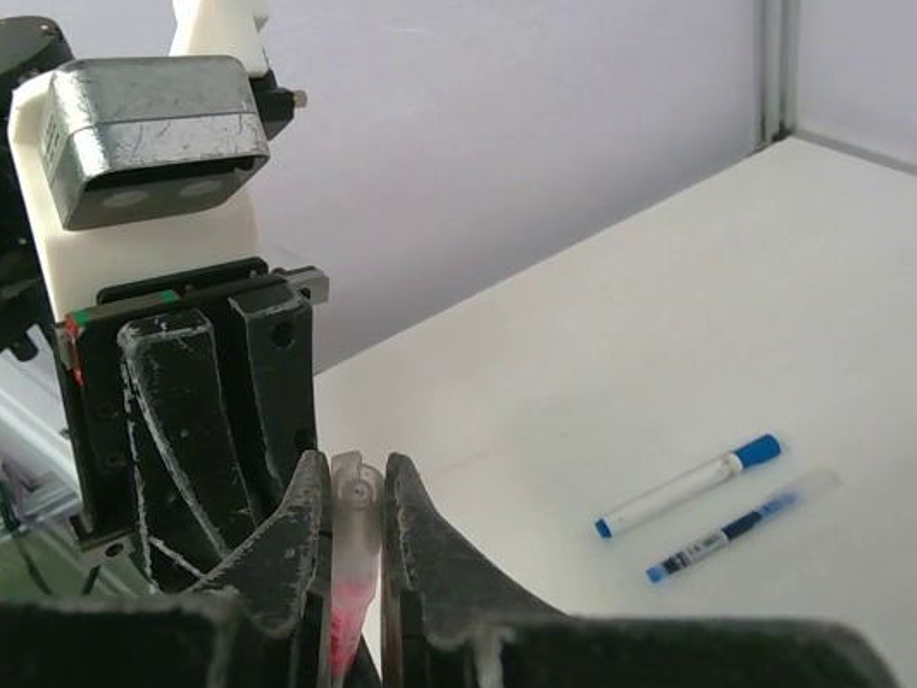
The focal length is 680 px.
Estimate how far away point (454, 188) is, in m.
0.76
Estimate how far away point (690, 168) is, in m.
0.83
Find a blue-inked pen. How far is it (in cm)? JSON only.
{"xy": [816, 483], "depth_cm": 46.0}
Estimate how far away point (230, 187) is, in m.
0.16
